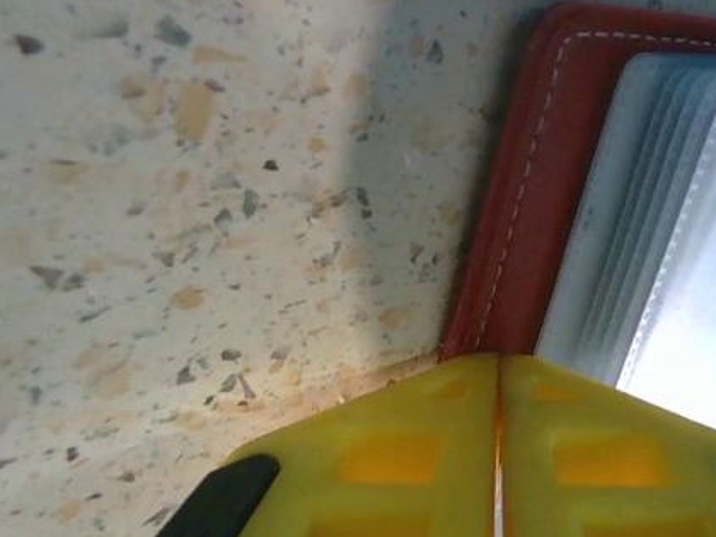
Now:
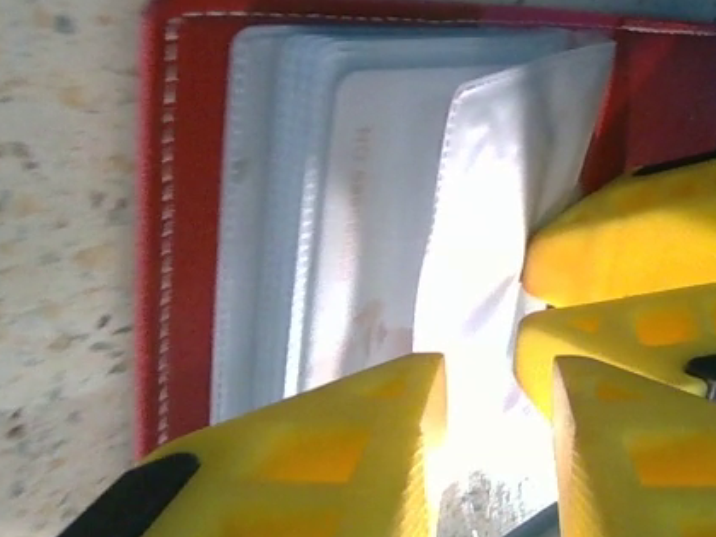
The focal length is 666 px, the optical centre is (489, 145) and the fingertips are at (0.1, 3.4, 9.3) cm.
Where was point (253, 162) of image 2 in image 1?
[605, 212]
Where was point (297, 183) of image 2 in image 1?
[647, 231]
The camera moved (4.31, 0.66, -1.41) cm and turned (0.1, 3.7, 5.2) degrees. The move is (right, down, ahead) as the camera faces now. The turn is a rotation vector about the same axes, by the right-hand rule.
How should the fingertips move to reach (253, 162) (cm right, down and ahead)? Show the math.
In image 1: (605, 212)
Lens distortion: small
Without the rotation = (605, 212) rotated by (-0.1, -3.7, -5.2) degrees = (567, 204)
Shift in x = 567 - 253 = 314 px
Pixels from centre = 567 - 489 = 78 px
Depth = (focal length × move right - pixels from centre × move ahead) / shift = (666 × 4.31 - 78 × (-1.41)) / 314 = (2870.46 - (-109.98)) / 314 = 2980.44 / 314 = 9.5 cm
Right of the camera = (x - centre x) × depth / focal length = (253 - 489) × 9.5 / 666 = -3.4 cm
Down from the camera = (y - centre y) × depth / focal length = (162 - 145) × 9.5 / 666 = 0.2 cm
Offset = (right, down, depth) - fingertips = (-3.4, 0.2, 9.5) - (0.1, 3.4, 9.3) = (-3.5, -3.2, 0.2) cm
Between the fingers? no
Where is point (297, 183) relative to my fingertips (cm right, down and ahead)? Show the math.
In image 1: (647, 231)
Lens distortion: small
Without the rotation = (647, 231) rotated by (-0.1, -3.7, -5.2) degrees = (609, 218)
Shift in x = 609 - 297 = 312 px
Pixels from centre = 609 - 489 = 120 px
Depth = (focal length × move right - pixels from centre × move ahead) / shift = (666 × 4.31 - 120 × (-1.41)) / 312 = (2870.46 - (-169.2)) / 312 = 3039.66 / 312 = 9.7 cm
Right of the camera = (x - centre x) × depth / focal length = (297 - 489) × 9.7 / 666 = -2.8 cm
Down from the camera = (y - centre y) × depth / focal length = (183 - 145) × 9.7 / 666 = 0.6 cm
Offset = (right, down, depth) - fingertips = (-2.8, 0.6, 9.7) - (0.1, 3.4, 9.3) = (-2.9, -2.8, 0.4) cm
Between the fingers? no
